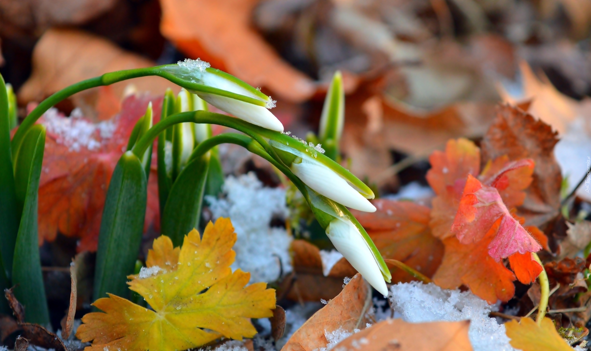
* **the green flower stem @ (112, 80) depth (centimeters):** 13
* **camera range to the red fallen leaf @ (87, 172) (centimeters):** 16
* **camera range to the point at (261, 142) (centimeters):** 12
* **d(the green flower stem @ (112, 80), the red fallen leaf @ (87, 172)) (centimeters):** 4
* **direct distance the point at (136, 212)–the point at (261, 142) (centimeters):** 4
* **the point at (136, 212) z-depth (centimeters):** 14
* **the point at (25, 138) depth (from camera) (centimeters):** 14
